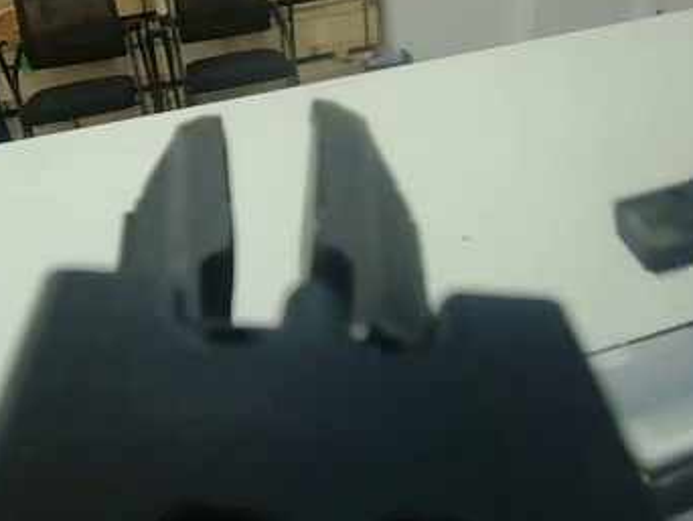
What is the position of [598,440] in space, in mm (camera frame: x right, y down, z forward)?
(22, 15, 58)

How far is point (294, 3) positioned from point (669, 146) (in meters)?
2.631

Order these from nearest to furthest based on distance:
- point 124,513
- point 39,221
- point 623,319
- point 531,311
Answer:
point 124,513, point 531,311, point 623,319, point 39,221

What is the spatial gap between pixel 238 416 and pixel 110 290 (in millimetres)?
20

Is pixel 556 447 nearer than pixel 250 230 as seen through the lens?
Yes

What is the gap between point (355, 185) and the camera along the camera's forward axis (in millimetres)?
90

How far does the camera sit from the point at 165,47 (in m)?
2.645

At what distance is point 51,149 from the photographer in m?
0.601

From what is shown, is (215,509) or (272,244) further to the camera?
(272,244)

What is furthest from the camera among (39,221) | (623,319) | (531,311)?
(39,221)

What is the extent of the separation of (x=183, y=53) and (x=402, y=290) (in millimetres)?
2898

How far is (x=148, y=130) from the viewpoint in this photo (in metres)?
0.613

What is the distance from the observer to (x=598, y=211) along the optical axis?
15.28 inches

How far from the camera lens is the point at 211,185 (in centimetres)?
9.0

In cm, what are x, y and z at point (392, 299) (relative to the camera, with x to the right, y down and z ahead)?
(0.5, 0.4, 7.1)

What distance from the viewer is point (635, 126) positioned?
506mm

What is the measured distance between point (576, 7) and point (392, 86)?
7.618 feet

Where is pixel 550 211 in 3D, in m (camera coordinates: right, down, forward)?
(0.125, -0.032, 0.392)

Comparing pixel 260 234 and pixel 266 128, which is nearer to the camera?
pixel 260 234

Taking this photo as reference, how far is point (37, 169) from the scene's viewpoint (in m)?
0.549

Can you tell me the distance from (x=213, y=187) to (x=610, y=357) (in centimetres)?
19.9

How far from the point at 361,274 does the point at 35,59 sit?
2.693m

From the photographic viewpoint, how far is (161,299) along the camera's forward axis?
0.062 m
